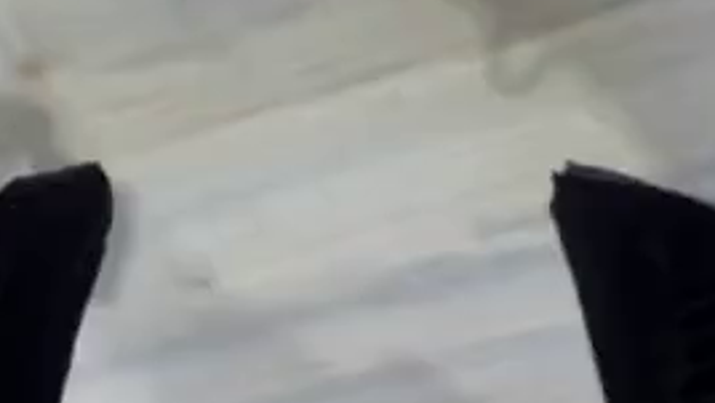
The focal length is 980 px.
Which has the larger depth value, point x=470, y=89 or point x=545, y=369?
Point x=545, y=369

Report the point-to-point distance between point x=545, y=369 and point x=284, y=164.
167 mm

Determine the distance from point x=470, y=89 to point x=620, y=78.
64 mm

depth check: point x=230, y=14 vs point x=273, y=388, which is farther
Point x=273, y=388

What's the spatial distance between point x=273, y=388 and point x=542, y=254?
153 mm

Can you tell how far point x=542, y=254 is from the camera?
462 mm

